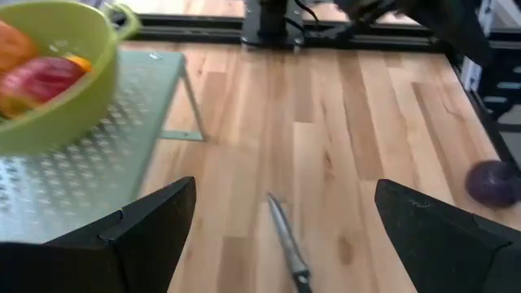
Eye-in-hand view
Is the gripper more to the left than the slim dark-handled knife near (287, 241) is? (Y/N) Y
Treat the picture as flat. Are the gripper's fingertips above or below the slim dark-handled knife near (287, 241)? above
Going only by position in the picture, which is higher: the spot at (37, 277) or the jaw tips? the jaw tips
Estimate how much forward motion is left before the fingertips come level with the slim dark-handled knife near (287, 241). 171 mm
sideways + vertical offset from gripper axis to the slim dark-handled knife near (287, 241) 21 mm right, 164 mm down
